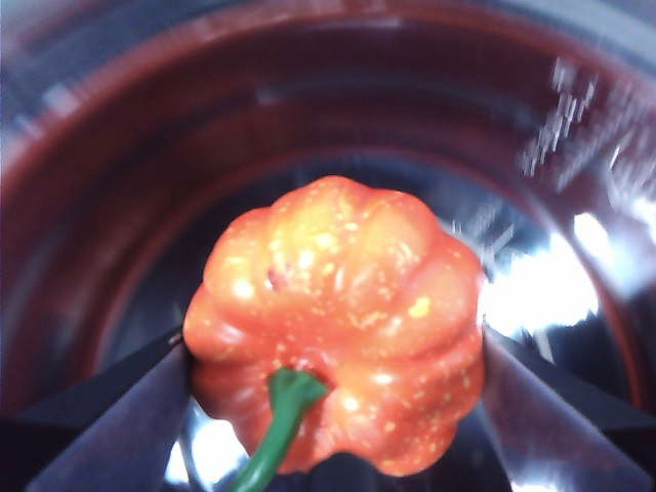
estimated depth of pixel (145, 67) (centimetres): 13.8
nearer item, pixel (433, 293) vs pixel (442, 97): pixel (433, 293)
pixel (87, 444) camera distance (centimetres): 8.4
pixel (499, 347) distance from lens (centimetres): 11.9
